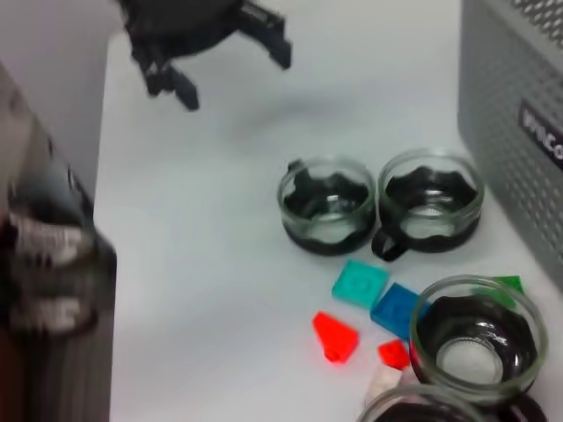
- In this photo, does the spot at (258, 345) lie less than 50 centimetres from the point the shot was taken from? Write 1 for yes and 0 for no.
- 1
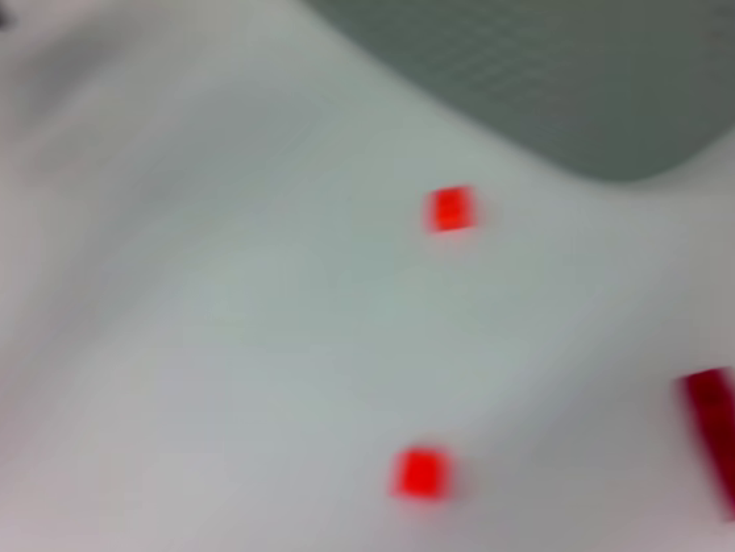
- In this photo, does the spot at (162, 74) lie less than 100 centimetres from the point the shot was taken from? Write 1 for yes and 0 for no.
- 1
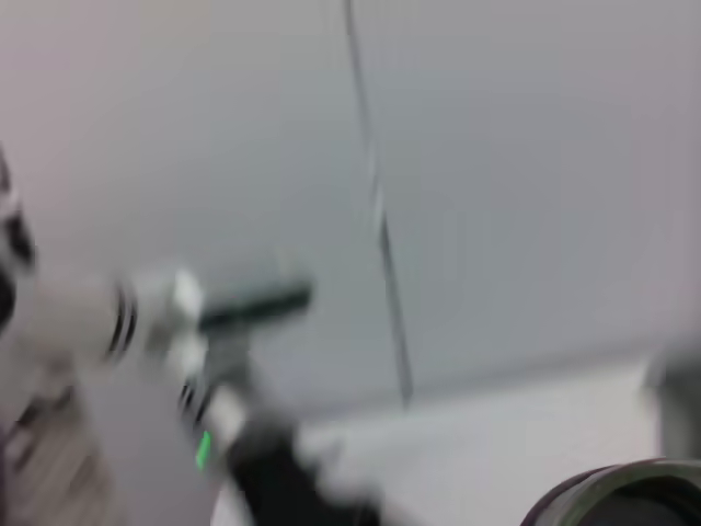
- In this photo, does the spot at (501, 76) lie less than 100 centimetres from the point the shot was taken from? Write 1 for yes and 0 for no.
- 1
